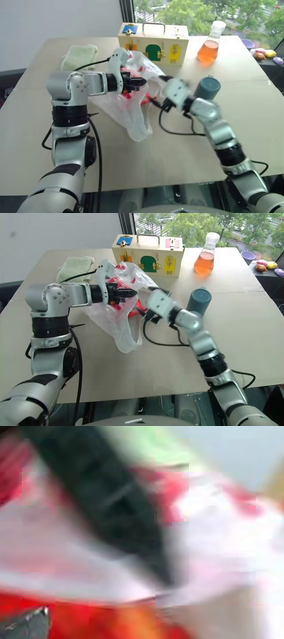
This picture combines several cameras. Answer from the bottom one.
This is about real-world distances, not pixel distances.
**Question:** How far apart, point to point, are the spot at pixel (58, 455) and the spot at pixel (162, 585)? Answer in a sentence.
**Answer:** The actual distance between the spot at pixel (58, 455) and the spot at pixel (162, 585) is close to 60 millimeters.

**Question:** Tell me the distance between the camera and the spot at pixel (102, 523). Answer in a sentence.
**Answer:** From the lens, the spot at pixel (102, 523) is about 143 millimeters away.

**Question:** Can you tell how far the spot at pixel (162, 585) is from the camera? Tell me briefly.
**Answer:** The spot at pixel (162, 585) sits 158 millimeters from the camera.

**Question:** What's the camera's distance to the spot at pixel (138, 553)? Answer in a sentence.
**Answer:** Along the camera's viewing axis, the spot at pixel (138, 553) is 148 millimeters out.

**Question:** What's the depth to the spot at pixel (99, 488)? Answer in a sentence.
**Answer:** The spot at pixel (99, 488) appears at a camera distance of 141 millimeters.

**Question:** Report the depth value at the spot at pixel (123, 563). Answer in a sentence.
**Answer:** The estimated depth of the spot at pixel (123, 563) from the camera is 153 millimeters.

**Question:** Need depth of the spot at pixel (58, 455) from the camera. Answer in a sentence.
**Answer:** Seen from the camera, the spot at pixel (58, 455) lies at a depth of 140 millimeters.

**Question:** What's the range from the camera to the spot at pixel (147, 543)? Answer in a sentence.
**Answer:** The scene depth at the spot at pixel (147, 543) is 144 millimeters.

